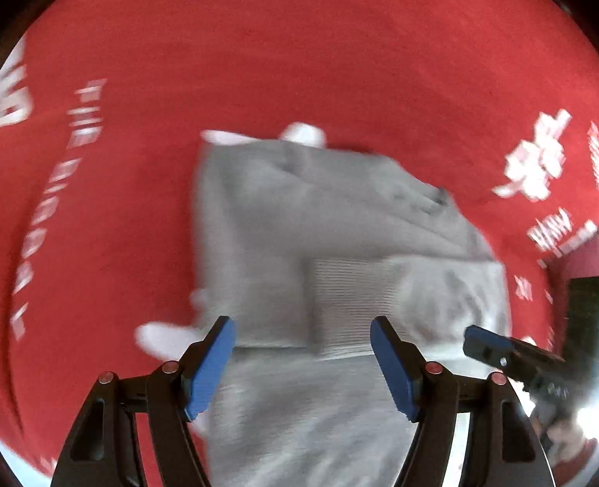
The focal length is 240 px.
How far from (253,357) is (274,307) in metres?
0.037

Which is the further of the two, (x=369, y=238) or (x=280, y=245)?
(x=369, y=238)

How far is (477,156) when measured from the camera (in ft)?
0.743

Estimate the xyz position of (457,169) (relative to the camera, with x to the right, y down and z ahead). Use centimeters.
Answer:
(21.0, -10.2, 25.6)

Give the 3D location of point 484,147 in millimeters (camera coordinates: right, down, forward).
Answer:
(228, -123, 211)

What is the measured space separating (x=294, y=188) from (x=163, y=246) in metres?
0.118

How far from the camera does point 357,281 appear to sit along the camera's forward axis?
0.637ft

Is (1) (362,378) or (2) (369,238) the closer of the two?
(1) (362,378)

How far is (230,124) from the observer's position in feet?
0.688

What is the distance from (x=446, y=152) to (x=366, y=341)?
0.235m

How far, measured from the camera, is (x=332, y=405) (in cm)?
15.1

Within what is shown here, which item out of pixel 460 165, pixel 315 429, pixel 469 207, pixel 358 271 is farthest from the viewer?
pixel 469 207

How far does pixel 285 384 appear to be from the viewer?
0.473 ft

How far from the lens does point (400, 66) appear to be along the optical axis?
15.0 centimetres

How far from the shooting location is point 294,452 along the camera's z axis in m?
0.128

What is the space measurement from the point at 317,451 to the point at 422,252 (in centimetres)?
22.8

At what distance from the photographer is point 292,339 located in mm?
154

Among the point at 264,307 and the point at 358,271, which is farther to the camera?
the point at 358,271

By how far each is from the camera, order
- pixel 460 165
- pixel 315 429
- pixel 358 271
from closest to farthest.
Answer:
1. pixel 315 429
2. pixel 358 271
3. pixel 460 165

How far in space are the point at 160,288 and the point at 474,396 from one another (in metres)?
0.188

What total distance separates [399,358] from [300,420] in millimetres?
112

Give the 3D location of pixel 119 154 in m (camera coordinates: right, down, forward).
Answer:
(-0.174, -0.089, 0.170)

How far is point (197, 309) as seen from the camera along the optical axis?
0.149 metres
